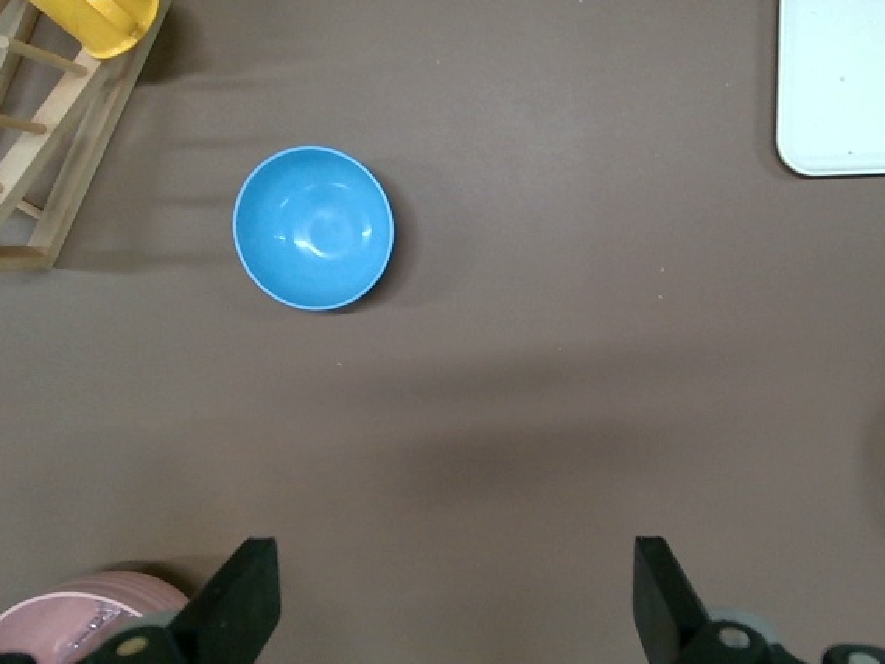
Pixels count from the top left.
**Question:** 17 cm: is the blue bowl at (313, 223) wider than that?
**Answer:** no

